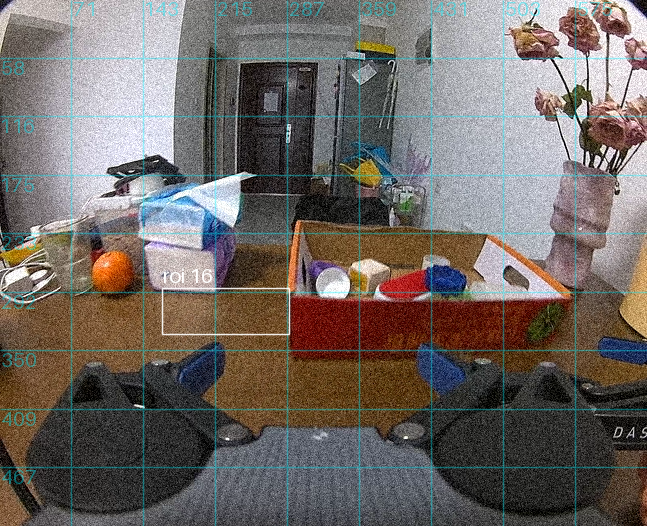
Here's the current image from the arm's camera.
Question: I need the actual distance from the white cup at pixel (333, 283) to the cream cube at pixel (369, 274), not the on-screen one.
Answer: Around 0.05 m.

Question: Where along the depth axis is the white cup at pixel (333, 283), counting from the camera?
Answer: Around 0.37 m.

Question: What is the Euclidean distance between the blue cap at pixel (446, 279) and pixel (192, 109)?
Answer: Around 3.10 m.

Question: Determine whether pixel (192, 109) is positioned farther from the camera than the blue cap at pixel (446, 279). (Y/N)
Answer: Y.

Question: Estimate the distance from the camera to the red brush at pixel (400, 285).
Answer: Around 0.37 m.

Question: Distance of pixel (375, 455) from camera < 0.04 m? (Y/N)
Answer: N.

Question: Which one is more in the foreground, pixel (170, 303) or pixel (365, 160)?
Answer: Pixel (170, 303).

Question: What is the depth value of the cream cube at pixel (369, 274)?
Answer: Around 0.39 m.

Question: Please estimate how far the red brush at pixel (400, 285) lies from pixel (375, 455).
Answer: Around 0.33 m.

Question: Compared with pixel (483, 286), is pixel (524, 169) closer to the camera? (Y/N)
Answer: N.

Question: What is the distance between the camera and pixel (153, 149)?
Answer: Around 2.23 m.

